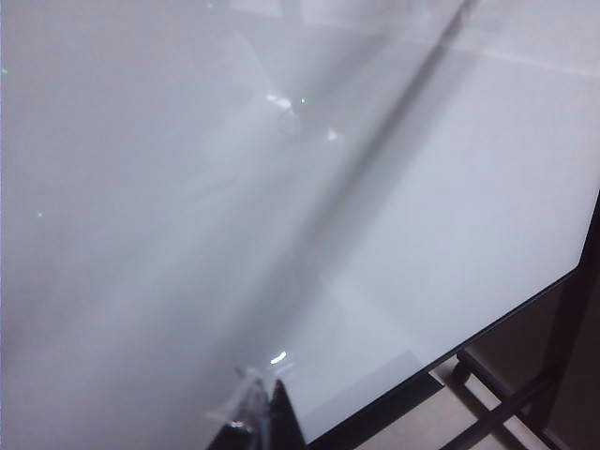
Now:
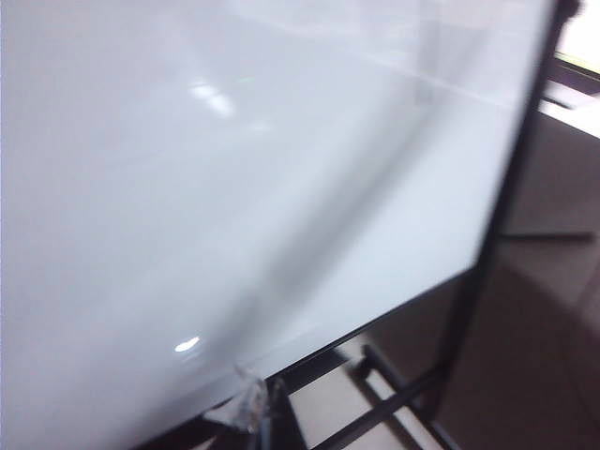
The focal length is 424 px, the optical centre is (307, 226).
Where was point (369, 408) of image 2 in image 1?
[474, 419]
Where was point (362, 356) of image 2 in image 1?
[458, 360]
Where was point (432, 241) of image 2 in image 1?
[531, 248]
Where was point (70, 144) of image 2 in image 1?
[155, 218]
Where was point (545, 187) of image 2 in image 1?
out of view
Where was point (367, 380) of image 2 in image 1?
[467, 385]
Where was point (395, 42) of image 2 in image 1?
[469, 51]
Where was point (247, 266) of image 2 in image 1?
[333, 301]
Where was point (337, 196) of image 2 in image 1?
[420, 219]
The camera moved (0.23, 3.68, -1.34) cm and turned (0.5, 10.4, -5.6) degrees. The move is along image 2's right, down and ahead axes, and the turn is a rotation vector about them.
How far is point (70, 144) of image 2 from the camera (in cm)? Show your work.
Same point in image 1: (155, 218)
Lens distortion: small
Corrected for the turn = (155, 218) rotated by (-0.5, -10.4, 5.6) degrees = (63, 201)
Shift in y = 201 - 144 = 57 px
Pixels from centre = 201 - 226 = -25 px
Depth = (focal length * move down - pixels from centre * move ahead) / shift = (424 * 3.68 - (-25) * (-1.34)) / 57 = (1560.32 - 33.5) / 57 = 1526.82 / 57 = 26.8 cm
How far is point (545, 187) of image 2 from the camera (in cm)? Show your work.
Same point in image 1: out of view, so can't triangulate
Estimated depth ~ 165.8 cm
